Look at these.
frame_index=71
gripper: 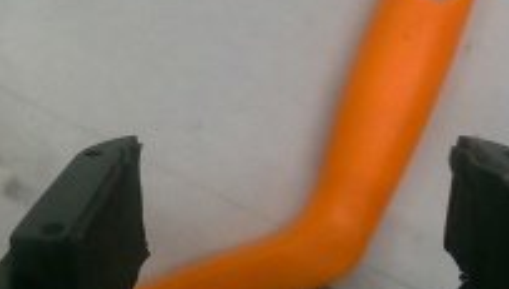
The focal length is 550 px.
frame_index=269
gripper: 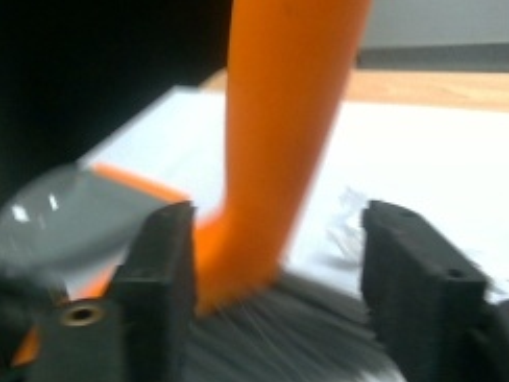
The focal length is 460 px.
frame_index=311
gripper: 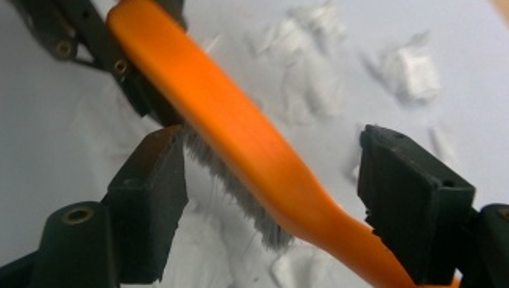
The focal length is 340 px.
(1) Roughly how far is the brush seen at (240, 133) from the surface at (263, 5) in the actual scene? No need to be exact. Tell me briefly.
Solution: Around 0.22 meters, point to point.
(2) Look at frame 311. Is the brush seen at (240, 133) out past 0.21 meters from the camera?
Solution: no
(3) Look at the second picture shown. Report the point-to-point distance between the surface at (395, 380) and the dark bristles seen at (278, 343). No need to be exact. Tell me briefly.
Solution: ~0.07 meters
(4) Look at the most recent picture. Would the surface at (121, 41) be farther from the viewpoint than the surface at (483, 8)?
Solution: no
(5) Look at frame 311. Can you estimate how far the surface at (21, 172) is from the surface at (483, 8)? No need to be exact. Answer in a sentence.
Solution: That's roughly 0.44 meters.
